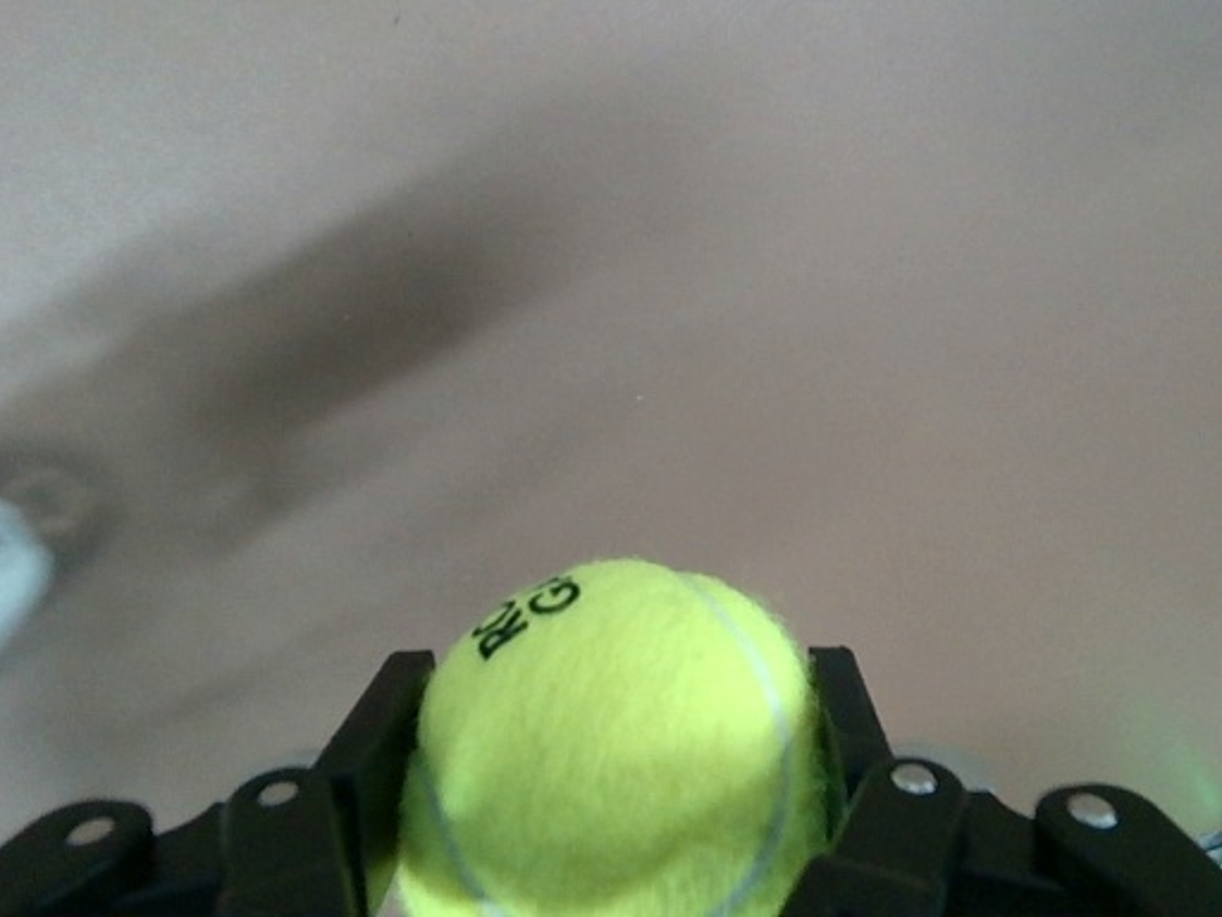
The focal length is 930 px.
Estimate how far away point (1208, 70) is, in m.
0.404
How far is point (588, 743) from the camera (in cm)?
11.3
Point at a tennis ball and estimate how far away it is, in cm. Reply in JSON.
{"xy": [614, 762], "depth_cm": 11.2}
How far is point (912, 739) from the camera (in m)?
0.546
